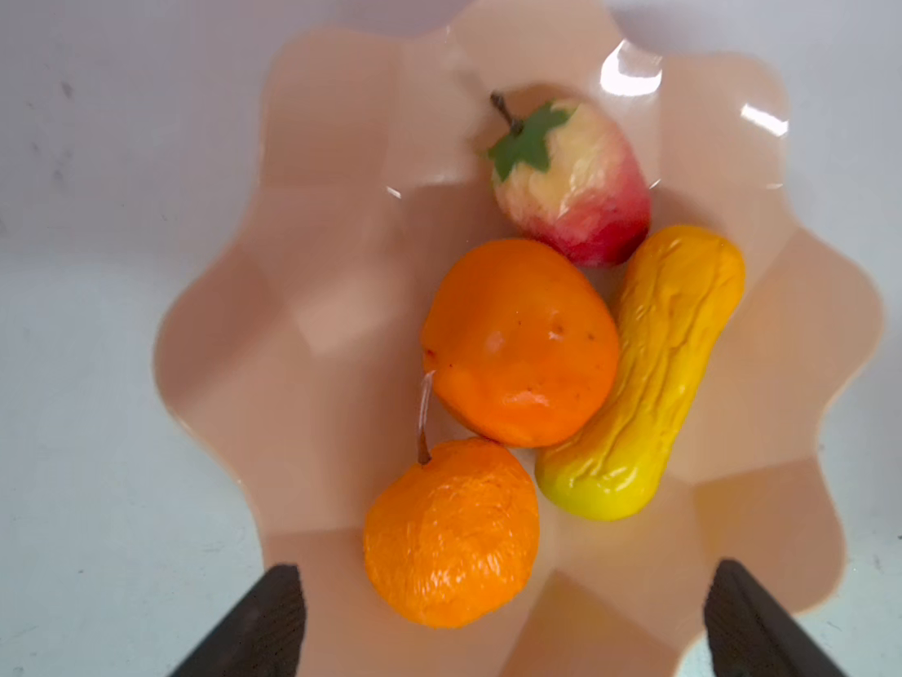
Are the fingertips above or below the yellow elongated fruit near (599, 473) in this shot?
Below.
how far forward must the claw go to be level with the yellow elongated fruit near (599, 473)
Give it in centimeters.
9.1
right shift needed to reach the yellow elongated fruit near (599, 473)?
Yes.
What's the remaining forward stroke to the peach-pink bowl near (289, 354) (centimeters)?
10.5
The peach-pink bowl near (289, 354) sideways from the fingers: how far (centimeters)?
left 7.2
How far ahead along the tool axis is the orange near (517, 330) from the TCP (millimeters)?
96
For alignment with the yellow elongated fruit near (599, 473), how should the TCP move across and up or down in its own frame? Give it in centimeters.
right 4.0 and down 6.0
